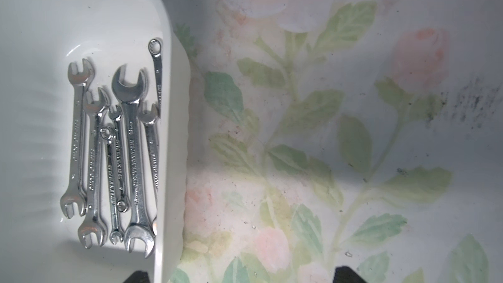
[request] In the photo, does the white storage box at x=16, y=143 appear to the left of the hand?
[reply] yes
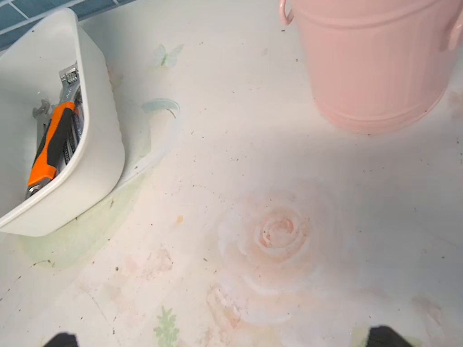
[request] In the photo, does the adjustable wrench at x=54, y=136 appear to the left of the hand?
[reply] yes
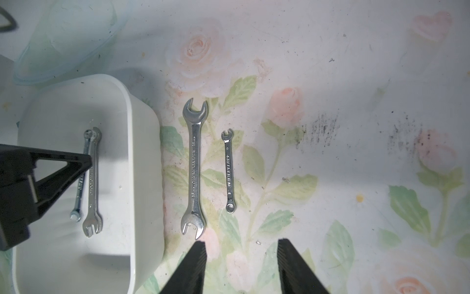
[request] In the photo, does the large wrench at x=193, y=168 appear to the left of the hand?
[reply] yes
